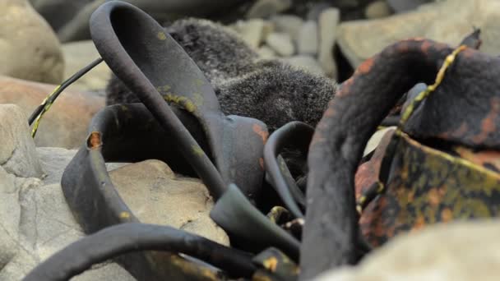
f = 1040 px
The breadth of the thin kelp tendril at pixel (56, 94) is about 1 cm.
